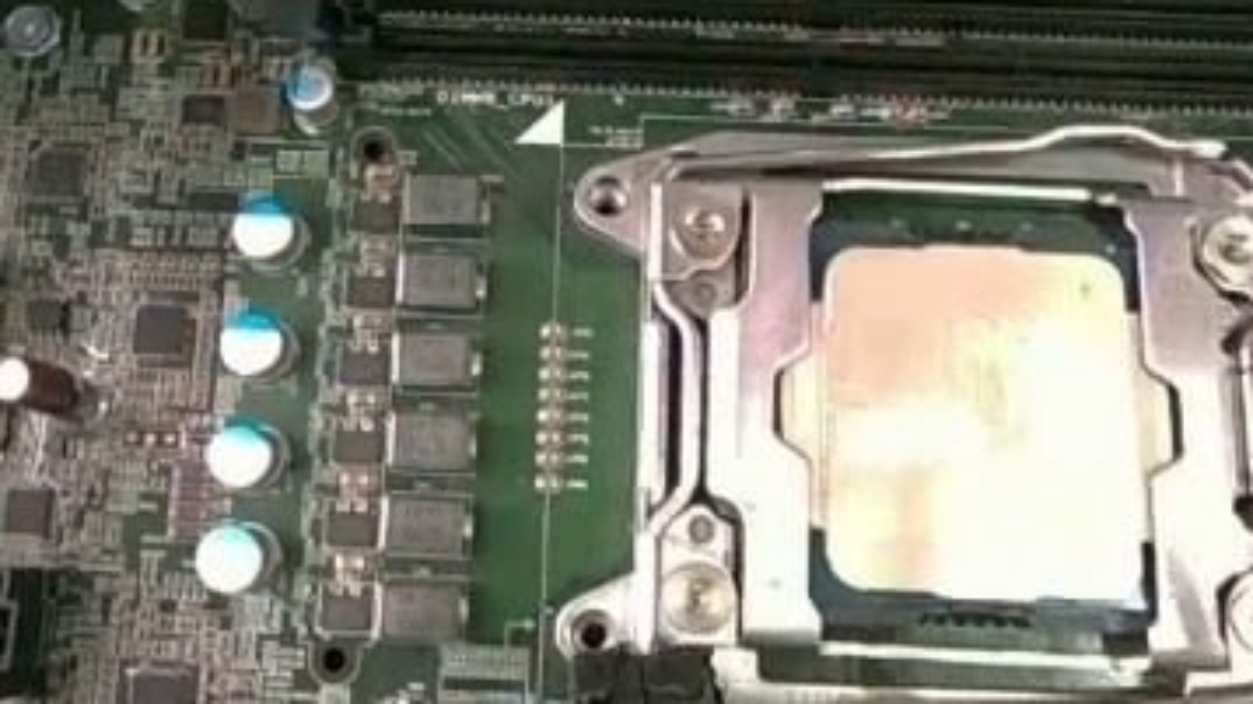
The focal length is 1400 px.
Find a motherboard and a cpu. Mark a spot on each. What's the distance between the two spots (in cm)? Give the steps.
Motherboard: at (491, 362), depth ≈ 18.2 cm
Cpu: at (981, 425), depth ≈ 17.2 cm
Gap in the image plane ≈ 6.1 cm
Depth gap = 18.2 - 17.2 = 1.0 cm
Straight-line distance = sqrt(gap in the image plane^2 + depth gap^2) = sqrt(6.1^2 + 1.0^2) = 6.2 cm
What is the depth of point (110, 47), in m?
0.20
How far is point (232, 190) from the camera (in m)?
0.19
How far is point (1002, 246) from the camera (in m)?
0.18
